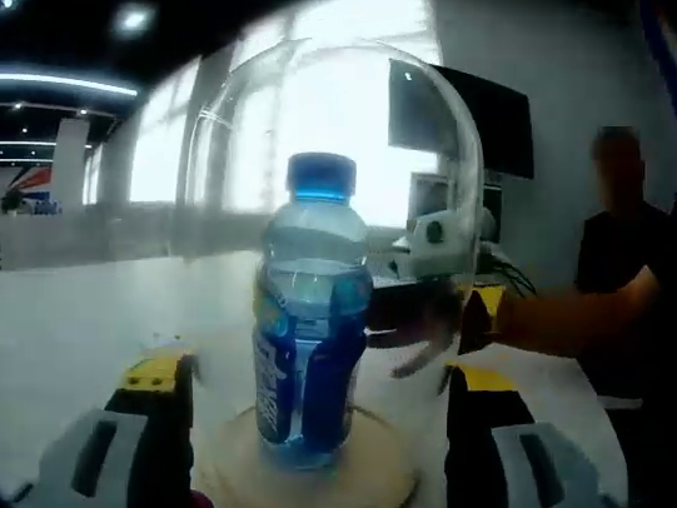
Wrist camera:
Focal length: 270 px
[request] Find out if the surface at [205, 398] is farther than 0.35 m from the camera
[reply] nope
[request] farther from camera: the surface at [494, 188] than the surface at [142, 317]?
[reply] yep
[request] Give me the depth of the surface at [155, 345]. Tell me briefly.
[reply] Roughly 0.284 m.
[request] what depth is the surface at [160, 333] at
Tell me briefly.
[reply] Looks like 0.321 m.
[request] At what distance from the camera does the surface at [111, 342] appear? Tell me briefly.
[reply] 0.253 m.
